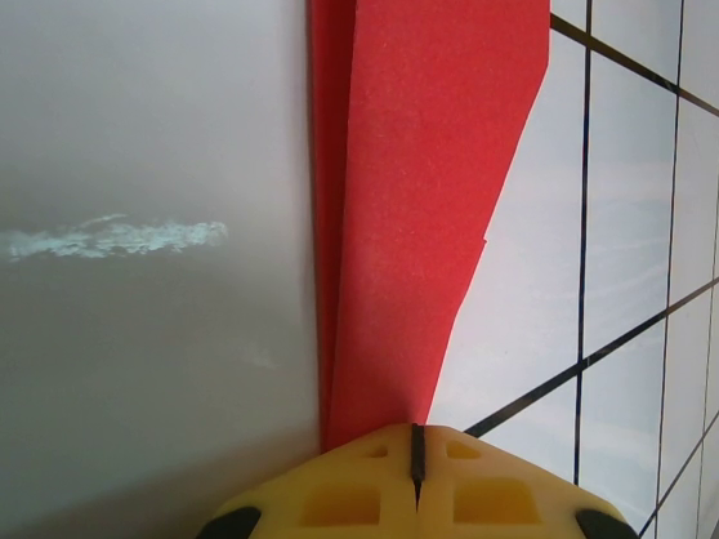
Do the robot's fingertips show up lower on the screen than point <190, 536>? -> no
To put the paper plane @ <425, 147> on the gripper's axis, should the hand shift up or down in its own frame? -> up
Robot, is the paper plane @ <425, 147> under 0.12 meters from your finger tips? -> yes
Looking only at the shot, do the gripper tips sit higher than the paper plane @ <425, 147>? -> no
